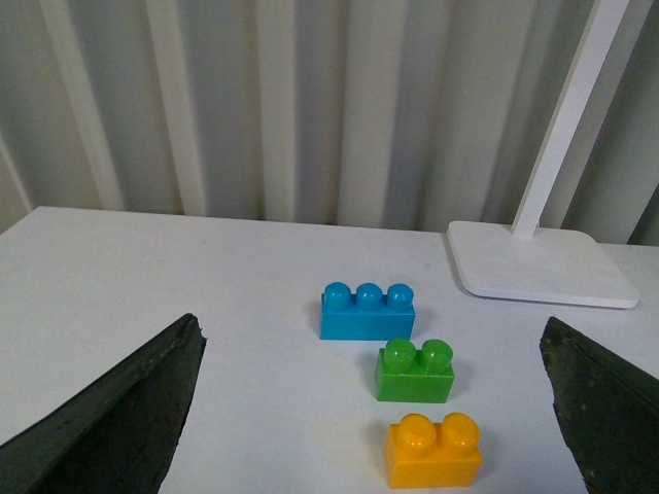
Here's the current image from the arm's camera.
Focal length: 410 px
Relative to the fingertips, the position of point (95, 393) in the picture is lower.
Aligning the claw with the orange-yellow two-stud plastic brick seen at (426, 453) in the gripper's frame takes 5.9cm to the right and 19.8cm down.
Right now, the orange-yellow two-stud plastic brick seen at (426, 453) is 22.9cm from the gripper tips.
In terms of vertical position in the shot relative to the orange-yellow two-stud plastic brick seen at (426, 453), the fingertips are further up.
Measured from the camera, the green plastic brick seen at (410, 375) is 35.4cm away.
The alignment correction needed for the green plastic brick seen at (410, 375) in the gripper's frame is 6.0cm to the right and 20.2cm down.
